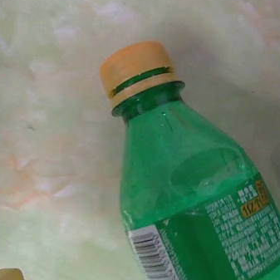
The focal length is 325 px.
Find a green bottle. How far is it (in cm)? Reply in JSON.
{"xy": [204, 229], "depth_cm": 10.4}
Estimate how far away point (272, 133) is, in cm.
17.1
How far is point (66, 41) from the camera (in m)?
0.16
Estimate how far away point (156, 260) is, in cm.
11.0
